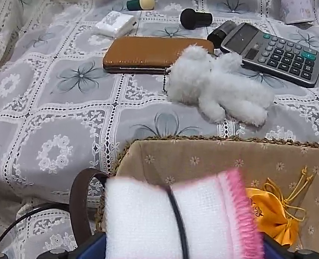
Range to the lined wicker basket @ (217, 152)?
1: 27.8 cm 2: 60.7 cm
1
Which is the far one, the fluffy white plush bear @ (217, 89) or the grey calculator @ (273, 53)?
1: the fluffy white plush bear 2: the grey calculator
2
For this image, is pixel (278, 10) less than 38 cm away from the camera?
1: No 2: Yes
1
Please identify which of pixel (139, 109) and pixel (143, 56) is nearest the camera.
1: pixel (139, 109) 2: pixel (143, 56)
1
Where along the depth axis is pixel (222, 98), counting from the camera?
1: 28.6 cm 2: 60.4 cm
1
